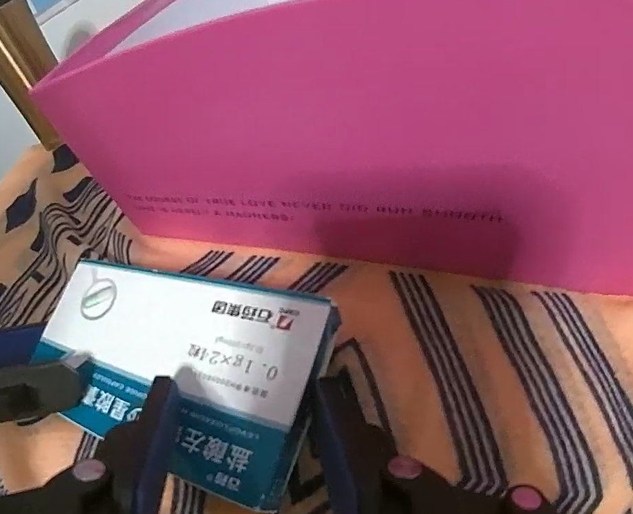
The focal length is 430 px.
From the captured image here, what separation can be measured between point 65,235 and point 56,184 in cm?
13.0

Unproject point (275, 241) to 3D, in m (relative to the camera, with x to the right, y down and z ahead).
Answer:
(-0.019, -0.007, 0.196)

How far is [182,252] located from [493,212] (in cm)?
15.7

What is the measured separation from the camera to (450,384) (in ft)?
0.440

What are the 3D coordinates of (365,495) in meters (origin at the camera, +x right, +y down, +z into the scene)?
(0.011, 0.045, 0.072)

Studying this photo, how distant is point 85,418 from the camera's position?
12.1cm

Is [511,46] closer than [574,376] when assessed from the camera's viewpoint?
Yes

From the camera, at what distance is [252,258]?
0.660ft

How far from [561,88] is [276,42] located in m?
0.079

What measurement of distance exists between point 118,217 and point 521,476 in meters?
0.261

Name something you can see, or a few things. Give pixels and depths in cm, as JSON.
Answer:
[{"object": "medicine box", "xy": [204, 353], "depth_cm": 11.7}, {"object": "pink box", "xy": [432, 125], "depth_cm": 11.5}, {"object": "brass cylinder", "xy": [9, 50], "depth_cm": 33.3}]

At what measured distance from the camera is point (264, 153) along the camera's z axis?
0.152 metres

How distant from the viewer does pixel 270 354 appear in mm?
113

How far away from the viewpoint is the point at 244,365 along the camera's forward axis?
0.373 feet

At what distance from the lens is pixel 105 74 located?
140 mm

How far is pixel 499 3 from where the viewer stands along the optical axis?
0.081 meters

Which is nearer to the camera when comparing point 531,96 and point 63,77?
point 531,96
